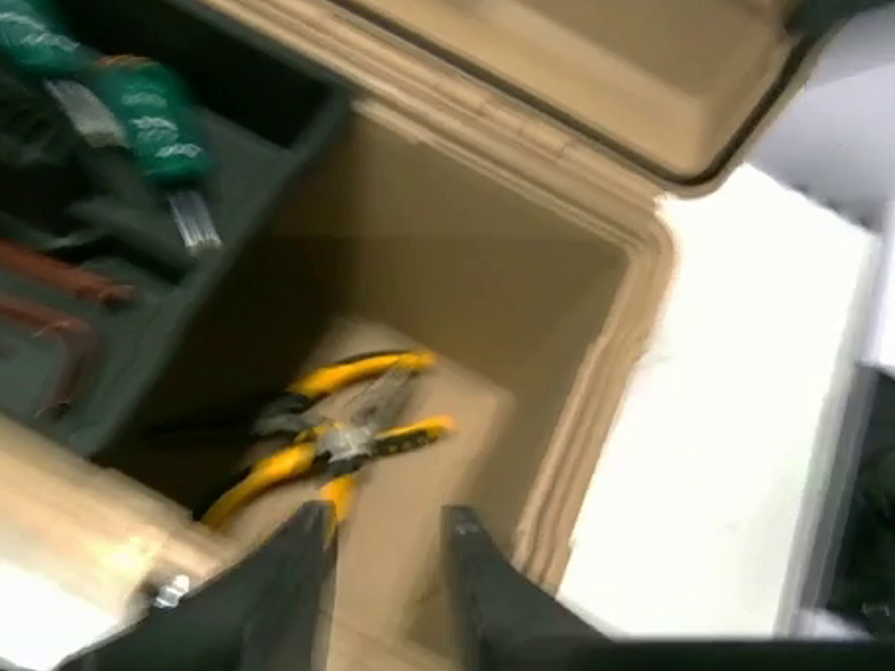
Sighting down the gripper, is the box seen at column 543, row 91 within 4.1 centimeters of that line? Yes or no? No.
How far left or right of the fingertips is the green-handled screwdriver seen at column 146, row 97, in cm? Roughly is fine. 12 centimeters to the left.
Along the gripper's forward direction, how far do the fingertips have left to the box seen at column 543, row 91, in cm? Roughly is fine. 25 centimeters.
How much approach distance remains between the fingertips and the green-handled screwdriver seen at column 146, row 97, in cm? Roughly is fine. 25 centimeters.
